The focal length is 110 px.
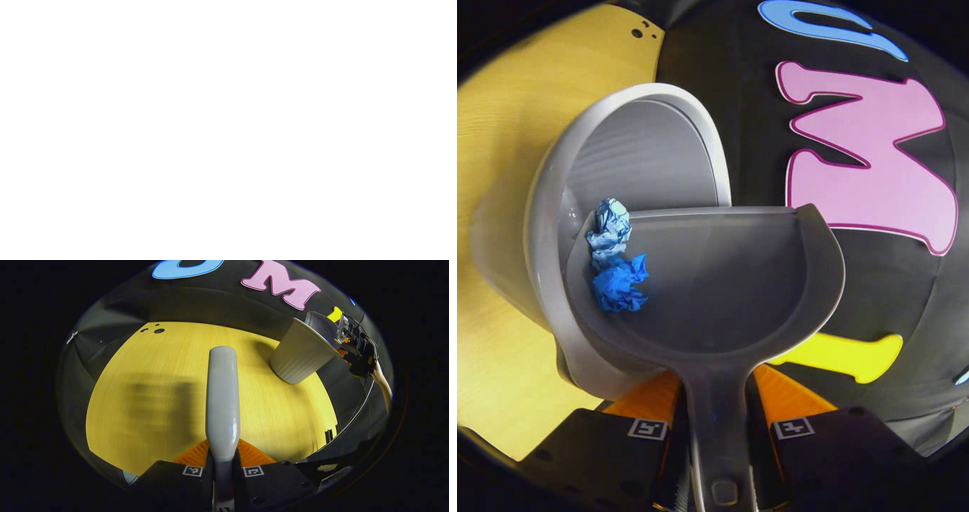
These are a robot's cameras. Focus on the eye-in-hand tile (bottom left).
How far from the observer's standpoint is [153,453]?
0.549ft

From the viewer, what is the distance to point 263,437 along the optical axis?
0.26 metres

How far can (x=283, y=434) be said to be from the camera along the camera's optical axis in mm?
274

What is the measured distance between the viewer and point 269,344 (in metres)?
0.57

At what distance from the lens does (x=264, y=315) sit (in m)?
0.45

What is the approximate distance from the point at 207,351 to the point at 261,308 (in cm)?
39.9

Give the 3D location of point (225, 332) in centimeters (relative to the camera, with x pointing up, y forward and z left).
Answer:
(32.5, 50.9, -0.6)

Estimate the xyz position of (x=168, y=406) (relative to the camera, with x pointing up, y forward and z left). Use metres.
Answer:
(-0.048, 0.243, 0.133)

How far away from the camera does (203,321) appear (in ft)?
1.64

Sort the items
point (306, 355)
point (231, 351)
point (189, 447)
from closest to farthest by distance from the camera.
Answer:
1. point (231, 351)
2. point (189, 447)
3. point (306, 355)

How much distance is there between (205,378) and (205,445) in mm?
236

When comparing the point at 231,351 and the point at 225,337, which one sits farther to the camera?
the point at 225,337

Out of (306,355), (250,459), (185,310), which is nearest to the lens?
(250,459)

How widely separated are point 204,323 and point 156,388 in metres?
0.49

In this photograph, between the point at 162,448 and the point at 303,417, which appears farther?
the point at 303,417

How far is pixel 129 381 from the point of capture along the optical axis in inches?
9.55

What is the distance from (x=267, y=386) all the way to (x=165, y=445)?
360mm

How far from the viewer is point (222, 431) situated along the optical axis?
97 millimetres

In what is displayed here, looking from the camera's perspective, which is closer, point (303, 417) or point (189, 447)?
point (189, 447)

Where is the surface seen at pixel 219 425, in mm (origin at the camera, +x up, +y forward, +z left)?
(-39, 98, 4)

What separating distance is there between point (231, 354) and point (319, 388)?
0.66 m

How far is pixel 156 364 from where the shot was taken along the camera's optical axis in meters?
0.30

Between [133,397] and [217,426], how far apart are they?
0.26m
